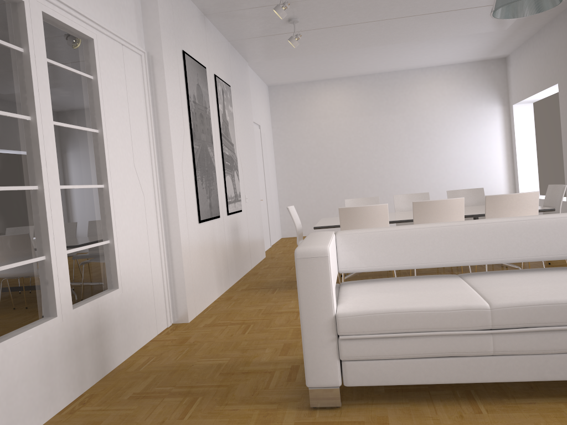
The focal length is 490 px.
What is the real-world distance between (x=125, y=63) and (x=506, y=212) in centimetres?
363

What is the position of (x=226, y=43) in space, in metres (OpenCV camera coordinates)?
(-0.80, -2.24, 6.94)

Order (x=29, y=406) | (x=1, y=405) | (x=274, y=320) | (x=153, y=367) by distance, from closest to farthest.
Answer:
(x=1, y=405) < (x=29, y=406) < (x=153, y=367) < (x=274, y=320)

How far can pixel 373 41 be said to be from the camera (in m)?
7.73

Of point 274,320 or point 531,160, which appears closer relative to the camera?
point 274,320

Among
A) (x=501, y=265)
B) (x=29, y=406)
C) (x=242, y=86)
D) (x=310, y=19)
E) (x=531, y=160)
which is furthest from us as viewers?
(x=531, y=160)

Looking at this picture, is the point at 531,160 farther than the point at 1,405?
Yes

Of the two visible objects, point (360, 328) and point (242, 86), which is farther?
point (242, 86)

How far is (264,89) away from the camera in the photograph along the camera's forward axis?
35.2ft

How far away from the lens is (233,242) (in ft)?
20.9

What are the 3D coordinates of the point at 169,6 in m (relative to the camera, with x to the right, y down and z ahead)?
(-1.10, -1.88, 4.73)

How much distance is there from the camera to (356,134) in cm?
1102

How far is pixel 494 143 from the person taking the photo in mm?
10606

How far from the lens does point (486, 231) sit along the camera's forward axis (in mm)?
2987

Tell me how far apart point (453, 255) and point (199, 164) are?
3014 mm

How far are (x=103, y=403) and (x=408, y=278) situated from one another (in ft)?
6.53

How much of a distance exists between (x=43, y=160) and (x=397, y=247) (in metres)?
2.19

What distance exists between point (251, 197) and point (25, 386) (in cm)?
528

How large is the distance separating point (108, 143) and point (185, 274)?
1.47 metres

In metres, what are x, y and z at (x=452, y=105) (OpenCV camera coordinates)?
(3.69, -2.11, 10.70)

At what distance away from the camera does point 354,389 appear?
2770mm

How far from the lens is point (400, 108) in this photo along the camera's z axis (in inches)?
428

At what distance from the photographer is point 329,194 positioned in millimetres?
11168
